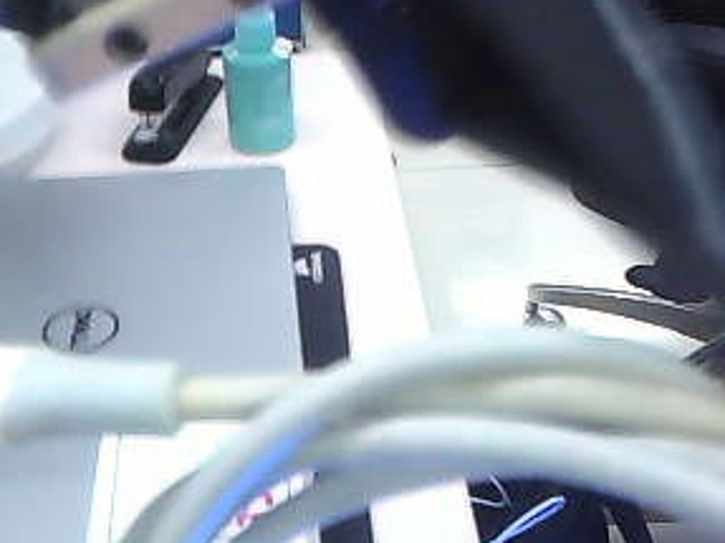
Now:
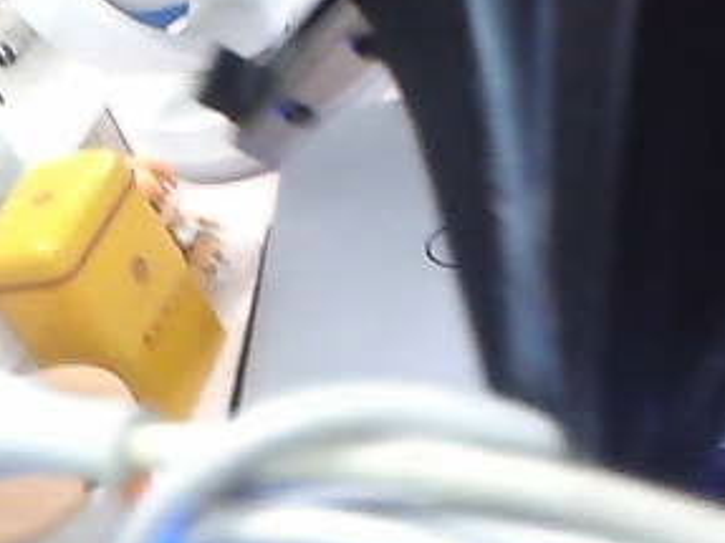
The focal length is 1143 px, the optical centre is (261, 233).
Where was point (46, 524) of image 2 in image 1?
out of view
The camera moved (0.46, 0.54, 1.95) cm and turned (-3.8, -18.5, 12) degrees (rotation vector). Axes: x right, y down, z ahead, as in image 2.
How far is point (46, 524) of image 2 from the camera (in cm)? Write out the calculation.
Same point in image 1: out of view, so can't triangulate
Depth by eye: about 45.7 cm
